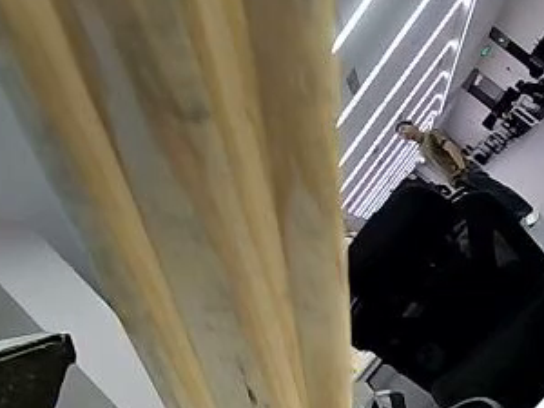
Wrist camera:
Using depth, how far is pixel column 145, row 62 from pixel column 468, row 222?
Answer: About 52.8 in.
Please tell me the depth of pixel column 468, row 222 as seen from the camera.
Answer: 53.4 in.
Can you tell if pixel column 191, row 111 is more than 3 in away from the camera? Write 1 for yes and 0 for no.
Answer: 1
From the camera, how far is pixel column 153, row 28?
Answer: 4.7 in or so.
